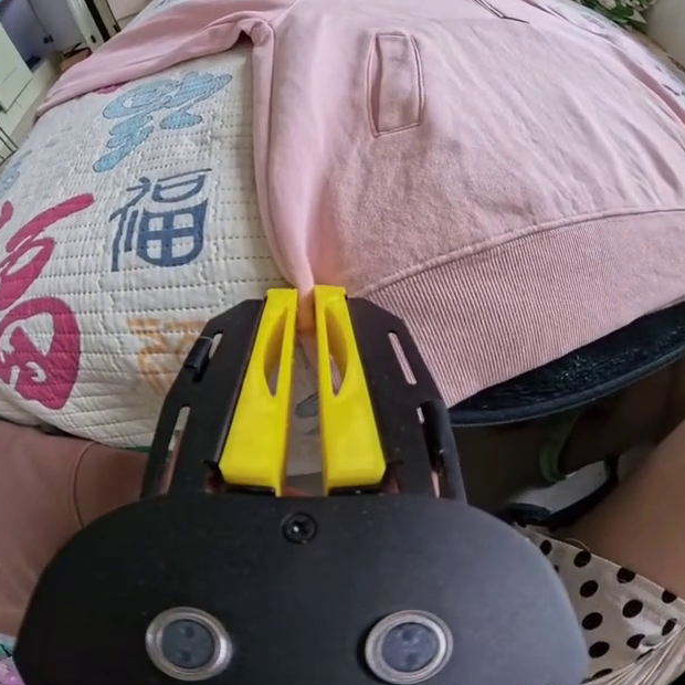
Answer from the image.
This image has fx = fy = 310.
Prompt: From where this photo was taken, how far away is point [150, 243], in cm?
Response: 18.7

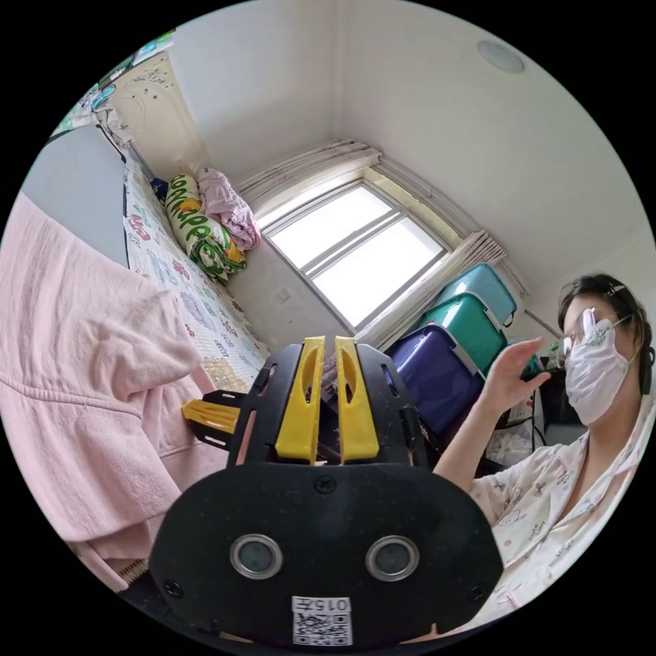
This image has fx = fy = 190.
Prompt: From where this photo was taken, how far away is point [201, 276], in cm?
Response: 106.8

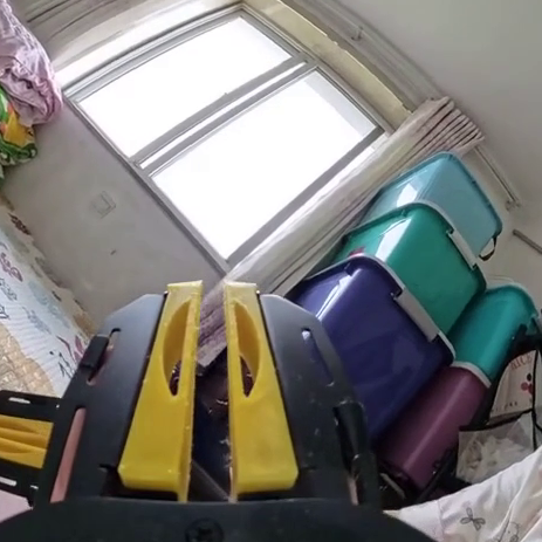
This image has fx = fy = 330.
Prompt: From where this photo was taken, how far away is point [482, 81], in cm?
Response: 187.1

